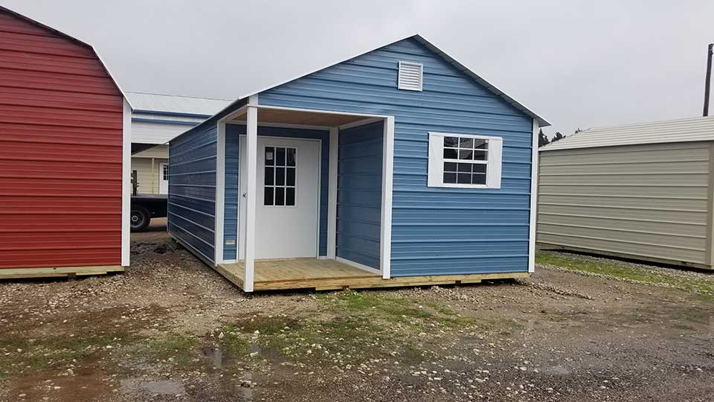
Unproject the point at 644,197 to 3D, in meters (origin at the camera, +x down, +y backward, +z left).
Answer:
(-0.07, -11.30, -5.60)

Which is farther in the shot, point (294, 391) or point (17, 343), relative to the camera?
point (17, 343)

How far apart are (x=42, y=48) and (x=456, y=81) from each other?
5309 mm

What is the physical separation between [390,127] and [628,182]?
21.5 feet

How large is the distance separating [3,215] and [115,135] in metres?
1.65

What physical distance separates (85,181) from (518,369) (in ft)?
18.9

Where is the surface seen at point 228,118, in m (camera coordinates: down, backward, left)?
(-1.12, -7.93, 1.75)

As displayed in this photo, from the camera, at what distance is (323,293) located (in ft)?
23.6

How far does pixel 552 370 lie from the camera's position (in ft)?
14.9

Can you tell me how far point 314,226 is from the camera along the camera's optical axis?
29.5 ft

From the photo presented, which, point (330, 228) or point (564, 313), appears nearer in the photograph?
point (564, 313)

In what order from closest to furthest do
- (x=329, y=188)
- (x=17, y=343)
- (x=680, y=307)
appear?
(x=17, y=343) < (x=680, y=307) < (x=329, y=188)

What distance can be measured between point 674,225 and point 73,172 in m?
10.1

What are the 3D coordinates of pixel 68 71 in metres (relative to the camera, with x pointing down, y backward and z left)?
(-1.63, -7.30, 3.62)

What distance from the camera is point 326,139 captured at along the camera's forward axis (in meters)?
8.93

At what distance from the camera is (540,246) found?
13.9m

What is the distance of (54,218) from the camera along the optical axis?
24.1ft

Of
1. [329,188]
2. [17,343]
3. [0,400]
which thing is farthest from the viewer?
[329,188]

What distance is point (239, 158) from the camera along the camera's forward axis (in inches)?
336

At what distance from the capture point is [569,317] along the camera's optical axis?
646cm

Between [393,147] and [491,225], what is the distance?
1.84m

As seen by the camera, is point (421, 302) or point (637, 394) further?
point (421, 302)

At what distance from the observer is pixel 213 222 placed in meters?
8.61
